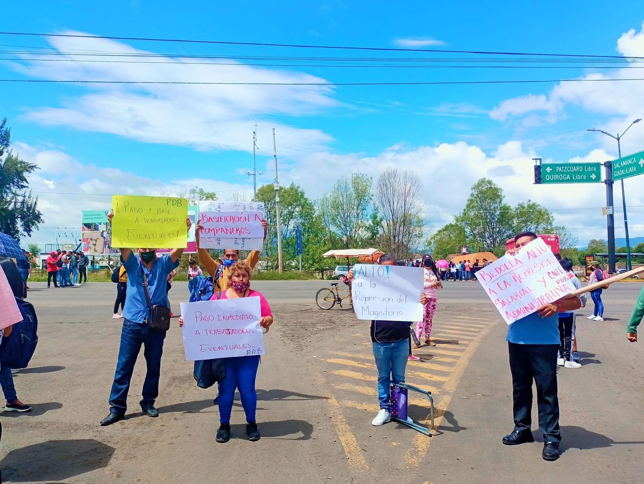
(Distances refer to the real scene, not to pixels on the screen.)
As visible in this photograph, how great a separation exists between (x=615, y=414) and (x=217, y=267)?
496cm

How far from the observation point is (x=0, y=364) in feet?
11.6

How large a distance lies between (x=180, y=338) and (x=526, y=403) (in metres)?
8.47

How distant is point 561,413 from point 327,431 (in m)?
2.78

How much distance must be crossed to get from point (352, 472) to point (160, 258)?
3.25 metres

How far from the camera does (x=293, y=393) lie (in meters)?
6.81

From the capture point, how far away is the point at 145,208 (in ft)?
18.7

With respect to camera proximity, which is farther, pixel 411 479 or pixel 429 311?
pixel 429 311

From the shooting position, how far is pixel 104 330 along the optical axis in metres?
12.4

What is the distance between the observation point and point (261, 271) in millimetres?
50171

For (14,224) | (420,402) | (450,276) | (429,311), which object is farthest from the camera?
(14,224)

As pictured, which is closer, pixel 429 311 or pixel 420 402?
pixel 420 402

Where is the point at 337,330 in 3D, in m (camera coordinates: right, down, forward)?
(0.39, 2.19, 12.51)

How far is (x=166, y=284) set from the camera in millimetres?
5920

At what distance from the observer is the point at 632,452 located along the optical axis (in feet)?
15.1

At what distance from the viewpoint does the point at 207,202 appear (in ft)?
20.8

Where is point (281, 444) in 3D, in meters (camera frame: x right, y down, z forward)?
(-0.40, 1.96, 4.91)

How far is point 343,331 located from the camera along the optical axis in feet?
40.3

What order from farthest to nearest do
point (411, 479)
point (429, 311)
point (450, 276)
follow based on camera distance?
point (450, 276), point (429, 311), point (411, 479)

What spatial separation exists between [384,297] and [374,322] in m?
0.30

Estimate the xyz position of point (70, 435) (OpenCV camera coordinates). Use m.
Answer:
(-2.57, 1.97, 5.22)

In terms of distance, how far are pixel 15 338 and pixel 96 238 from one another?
64.3m

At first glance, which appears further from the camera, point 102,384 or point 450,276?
point 450,276
